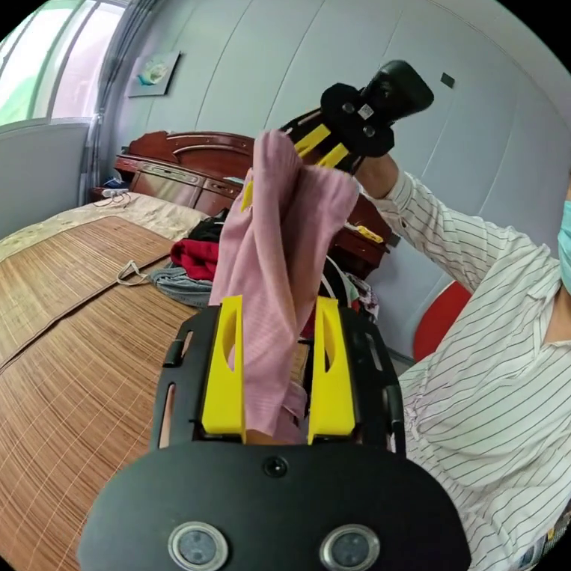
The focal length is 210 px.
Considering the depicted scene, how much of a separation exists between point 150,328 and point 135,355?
0.499 feet

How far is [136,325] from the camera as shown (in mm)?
752

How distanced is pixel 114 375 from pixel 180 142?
236.4 cm

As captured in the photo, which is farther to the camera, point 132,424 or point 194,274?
point 194,274

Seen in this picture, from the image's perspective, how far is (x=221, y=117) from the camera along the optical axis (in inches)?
68.87

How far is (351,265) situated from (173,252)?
165.3 centimetres

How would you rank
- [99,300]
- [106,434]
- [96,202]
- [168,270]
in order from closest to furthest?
[106,434], [99,300], [168,270], [96,202]

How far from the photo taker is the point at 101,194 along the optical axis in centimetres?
172.7

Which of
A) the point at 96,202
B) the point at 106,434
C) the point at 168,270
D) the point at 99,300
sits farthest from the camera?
the point at 96,202

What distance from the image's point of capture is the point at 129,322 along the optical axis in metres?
0.75

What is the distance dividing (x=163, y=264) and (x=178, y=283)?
0.32 meters

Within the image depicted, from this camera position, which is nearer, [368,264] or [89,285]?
[89,285]

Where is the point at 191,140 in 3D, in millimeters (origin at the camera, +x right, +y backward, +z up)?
(-969, -1830, 1577)

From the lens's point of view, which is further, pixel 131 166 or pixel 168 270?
pixel 131 166

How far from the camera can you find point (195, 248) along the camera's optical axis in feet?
3.48

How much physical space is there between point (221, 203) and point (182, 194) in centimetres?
45.7

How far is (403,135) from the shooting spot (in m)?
1.57

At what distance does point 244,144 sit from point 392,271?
2084 millimetres

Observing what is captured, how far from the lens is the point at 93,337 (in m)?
0.60

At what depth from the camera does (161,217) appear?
1653 mm

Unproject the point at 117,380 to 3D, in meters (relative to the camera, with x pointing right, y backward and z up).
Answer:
(-0.577, -0.533, -0.317)

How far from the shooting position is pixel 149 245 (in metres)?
1.27

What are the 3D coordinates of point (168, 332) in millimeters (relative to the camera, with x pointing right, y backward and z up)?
(-501, -804, -196)
